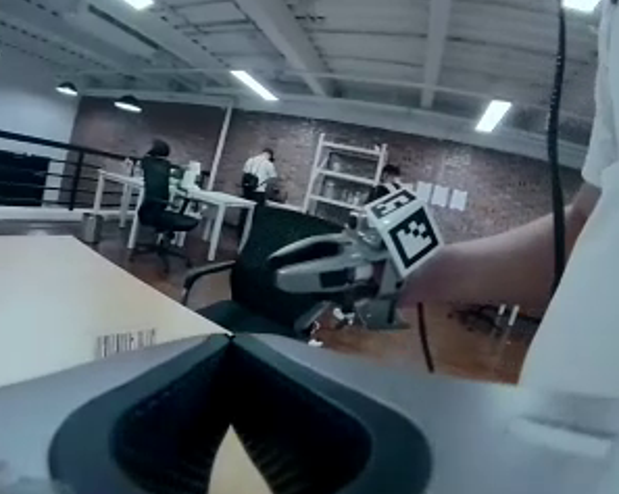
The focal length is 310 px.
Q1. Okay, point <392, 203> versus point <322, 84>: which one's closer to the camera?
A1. Point <392, 203>.

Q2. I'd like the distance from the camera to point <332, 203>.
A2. 4.79 m.

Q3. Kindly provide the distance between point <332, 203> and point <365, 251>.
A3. 4.45 m.

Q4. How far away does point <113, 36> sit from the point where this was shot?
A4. 3.15 m.

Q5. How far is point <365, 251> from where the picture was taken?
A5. 0.39 m.

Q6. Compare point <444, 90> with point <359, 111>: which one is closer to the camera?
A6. Point <444, 90>.

